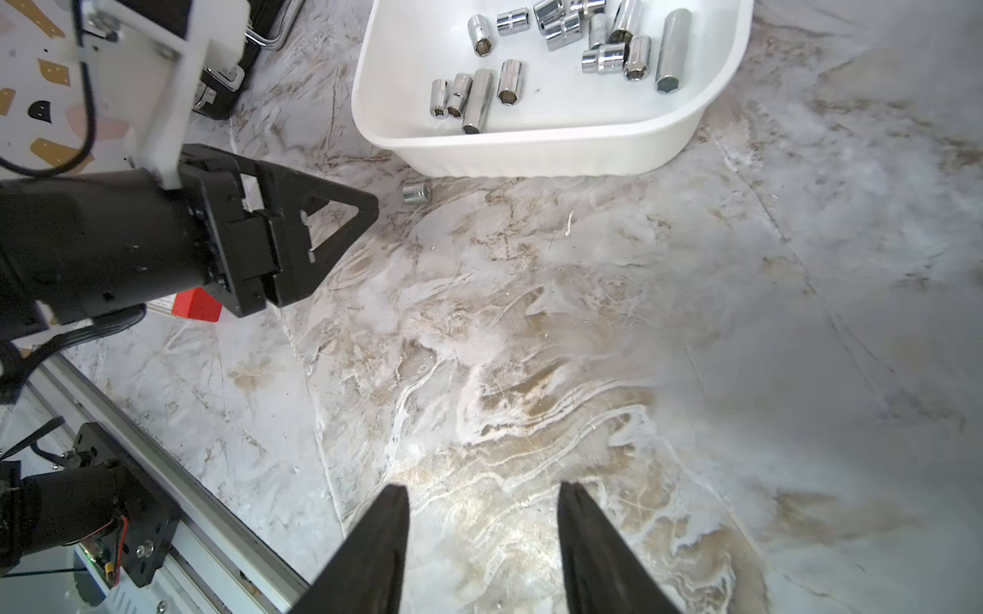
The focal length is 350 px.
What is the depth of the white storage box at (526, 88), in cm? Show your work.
Actual span ≈ 24.1 cm
Edge pixels: (352, 88), (724, 88)
Span in the image = 724 - 352 = 372 px
Depth = focal length * actual span / span in the image = 350 * 24.1 / 372 = 22.7 cm
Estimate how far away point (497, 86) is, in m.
0.292
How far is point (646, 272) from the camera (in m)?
0.224
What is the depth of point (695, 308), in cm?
21.1
